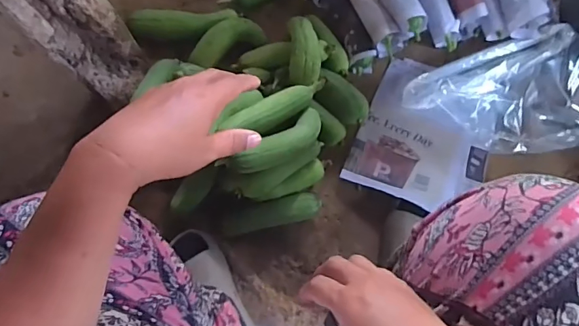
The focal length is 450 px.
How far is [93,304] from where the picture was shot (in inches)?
13.07

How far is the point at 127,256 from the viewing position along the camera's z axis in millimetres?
405

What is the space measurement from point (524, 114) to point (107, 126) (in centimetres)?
79.5

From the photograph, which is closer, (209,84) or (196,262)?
(209,84)

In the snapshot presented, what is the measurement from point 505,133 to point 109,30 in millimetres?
701

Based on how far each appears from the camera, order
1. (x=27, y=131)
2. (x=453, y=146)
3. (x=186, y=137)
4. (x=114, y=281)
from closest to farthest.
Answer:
(x=186, y=137) → (x=114, y=281) → (x=27, y=131) → (x=453, y=146)

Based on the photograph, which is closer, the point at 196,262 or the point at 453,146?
the point at 196,262

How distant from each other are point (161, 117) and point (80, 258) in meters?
0.110

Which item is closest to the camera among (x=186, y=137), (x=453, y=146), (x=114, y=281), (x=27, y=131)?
(x=186, y=137)

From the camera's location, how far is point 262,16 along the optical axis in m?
0.912

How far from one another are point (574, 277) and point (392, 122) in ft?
1.841

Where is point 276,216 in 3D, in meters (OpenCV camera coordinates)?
(-0.023, 0.093, 0.804)

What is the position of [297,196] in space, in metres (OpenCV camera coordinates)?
(0.012, 0.058, 0.793)

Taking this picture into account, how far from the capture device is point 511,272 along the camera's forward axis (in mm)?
341

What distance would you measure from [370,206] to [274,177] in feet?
0.669

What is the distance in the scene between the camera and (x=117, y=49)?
75.8 cm

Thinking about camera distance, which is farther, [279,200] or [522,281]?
[279,200]

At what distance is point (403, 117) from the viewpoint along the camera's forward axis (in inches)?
34.15

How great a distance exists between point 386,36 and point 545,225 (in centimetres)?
54.6

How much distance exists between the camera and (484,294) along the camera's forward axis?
0.351 meters

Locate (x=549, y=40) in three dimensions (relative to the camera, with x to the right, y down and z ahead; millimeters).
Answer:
(512, -244, 901)

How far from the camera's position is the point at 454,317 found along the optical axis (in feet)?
1.208

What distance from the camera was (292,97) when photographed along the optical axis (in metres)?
0.744
